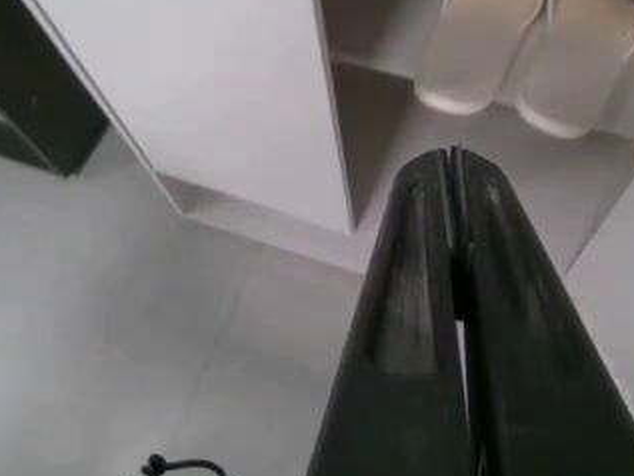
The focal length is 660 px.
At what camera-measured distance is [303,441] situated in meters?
0.839

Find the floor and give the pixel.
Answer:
[5,329]

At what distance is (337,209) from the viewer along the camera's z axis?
775 mm

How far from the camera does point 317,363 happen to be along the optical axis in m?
0.868

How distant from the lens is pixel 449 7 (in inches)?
23.05

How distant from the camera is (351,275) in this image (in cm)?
89.5
